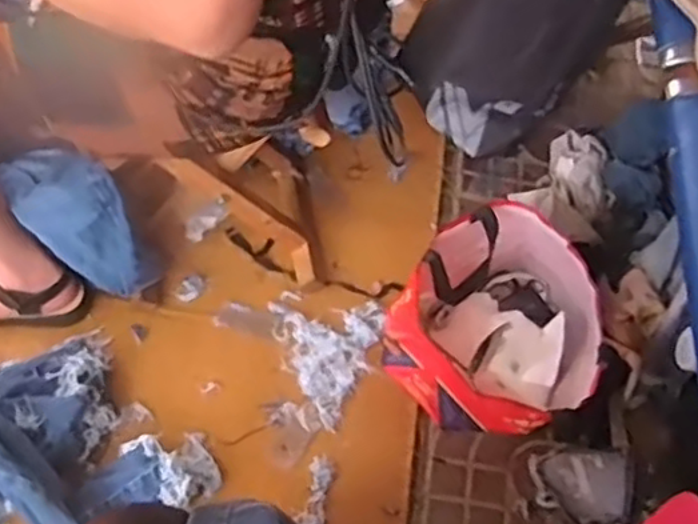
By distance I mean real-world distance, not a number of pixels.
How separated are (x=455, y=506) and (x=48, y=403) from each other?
0.51 metres

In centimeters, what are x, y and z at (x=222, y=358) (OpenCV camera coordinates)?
(-17.2, 13.0, 103.5)

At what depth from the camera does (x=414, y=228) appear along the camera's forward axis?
129.7 centimetres

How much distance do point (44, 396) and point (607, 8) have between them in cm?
94.3

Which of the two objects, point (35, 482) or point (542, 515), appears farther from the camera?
point (542, 515)

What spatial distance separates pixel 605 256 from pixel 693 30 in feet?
1.16

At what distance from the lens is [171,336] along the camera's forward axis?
41.35 inches

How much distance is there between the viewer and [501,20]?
115.3 centimetres

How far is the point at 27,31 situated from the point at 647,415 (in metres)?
0.89

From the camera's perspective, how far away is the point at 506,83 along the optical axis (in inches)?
48.95

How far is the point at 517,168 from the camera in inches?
51.90

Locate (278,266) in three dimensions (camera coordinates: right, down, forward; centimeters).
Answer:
(-10.5, 0.6, 114.2)

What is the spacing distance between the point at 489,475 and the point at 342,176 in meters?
0.54

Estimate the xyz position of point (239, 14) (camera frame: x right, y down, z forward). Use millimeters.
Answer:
(-86, -193, 610)

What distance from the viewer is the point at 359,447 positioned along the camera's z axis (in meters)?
0.97

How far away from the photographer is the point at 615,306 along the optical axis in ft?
3.52

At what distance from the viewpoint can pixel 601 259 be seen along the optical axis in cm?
112.8

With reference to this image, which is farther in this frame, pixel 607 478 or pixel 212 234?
pixel 212 234

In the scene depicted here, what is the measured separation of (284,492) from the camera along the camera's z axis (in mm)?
938

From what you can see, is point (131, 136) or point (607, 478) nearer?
point (131, 136)

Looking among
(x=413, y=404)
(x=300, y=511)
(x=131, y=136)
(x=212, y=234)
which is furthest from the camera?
(x=212, y=234)

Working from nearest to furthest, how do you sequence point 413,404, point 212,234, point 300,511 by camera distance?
point 300,511, point 413,404, point 212,234

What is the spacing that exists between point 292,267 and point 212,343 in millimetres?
169
